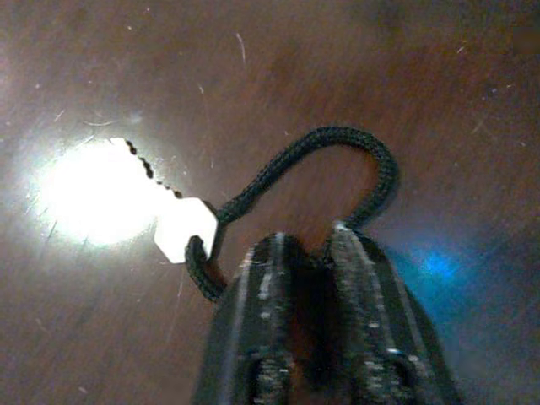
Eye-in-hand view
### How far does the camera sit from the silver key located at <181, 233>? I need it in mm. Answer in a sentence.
The silver key located at <181, 233> has a depth from the camera of 123 millimeters.

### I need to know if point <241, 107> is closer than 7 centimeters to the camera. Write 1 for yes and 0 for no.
0

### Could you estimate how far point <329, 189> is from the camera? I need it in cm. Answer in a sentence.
From the viewpoint of this photo, point <329, 189> is 12 centimeters away.

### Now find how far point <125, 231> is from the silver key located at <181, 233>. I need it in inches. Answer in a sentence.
distance from the silver key located at <181, 233> to point <125, 231> is roughly 1 inch

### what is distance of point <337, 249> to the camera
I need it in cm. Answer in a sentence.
The camera sees point <337, 249> at a depth of 9 centimeters.

